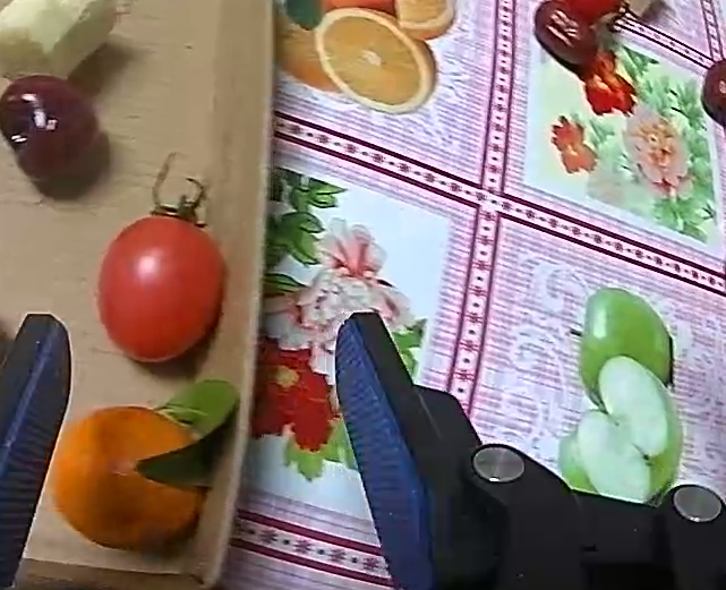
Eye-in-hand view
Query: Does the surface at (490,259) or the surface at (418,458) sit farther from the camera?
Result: the surface at (490,259)
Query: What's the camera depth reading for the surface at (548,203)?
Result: approximately 24.1 cm
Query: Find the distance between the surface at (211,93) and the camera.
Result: approximately 21.3 cm
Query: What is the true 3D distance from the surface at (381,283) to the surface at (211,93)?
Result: approximately 8.1 cm
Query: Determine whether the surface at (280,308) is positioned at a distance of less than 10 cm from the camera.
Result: nope
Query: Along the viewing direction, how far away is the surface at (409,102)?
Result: approximately 23.9 cm
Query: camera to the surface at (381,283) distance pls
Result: approximately 20.9 cm
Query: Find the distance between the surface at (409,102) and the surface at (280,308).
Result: approximately 9.1 cm
